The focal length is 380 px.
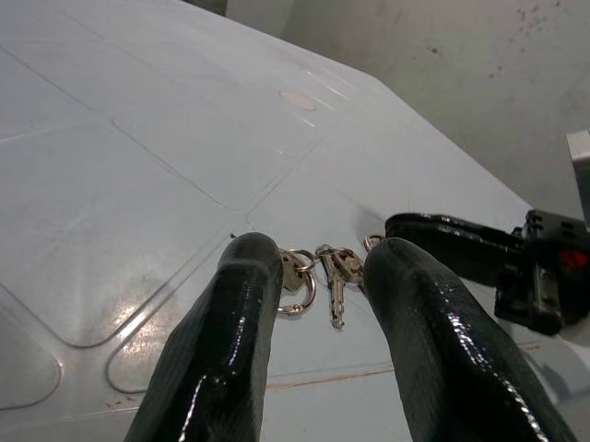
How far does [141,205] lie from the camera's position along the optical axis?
18.7 cm

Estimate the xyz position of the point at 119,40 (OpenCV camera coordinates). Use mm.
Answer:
(-183, -178, 369)

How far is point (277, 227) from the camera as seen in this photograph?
8.80 inches

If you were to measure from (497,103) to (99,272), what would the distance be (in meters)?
0.990

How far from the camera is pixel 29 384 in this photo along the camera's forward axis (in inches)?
4.15

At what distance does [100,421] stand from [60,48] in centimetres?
30.3

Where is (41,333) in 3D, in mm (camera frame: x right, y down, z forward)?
(-83, 37, 117)

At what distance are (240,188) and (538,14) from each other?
97.4 cm

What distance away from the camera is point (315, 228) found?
0.790ft

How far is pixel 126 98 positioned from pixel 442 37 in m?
0.997

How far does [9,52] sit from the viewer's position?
25.3cm

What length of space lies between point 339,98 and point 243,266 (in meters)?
0.556

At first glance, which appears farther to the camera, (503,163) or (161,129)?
(503,163)

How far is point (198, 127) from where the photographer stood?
287 millimetres

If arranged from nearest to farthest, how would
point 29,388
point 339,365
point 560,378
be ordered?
1. point 29,388
2. point 339,365
3. point 560,378

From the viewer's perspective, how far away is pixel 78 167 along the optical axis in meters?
0.190

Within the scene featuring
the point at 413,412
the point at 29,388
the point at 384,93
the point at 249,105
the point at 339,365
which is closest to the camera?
the point at 413,412

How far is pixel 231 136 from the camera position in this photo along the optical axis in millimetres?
299

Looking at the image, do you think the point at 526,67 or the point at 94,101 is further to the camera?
the point at 526,67

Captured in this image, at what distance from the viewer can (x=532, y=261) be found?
20.8 centimetres

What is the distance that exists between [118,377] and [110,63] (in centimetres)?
28.9

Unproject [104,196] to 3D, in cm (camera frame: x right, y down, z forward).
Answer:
(-9.7, -1.1, 18.1)
